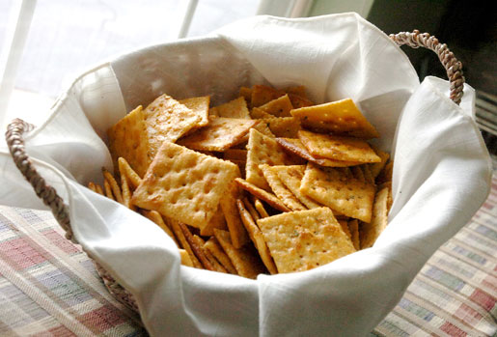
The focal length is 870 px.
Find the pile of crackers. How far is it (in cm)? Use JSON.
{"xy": [254, 178], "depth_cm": 61.8}
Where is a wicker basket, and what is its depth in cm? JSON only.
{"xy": [64, 211], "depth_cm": 48.5}
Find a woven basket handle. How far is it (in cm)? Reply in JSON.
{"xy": [34, 175], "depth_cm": 47.5}
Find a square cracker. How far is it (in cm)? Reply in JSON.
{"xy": [184, 184], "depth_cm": 59.3}
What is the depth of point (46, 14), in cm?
79.6
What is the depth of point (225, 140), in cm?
64.4
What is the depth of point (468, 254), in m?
0.727
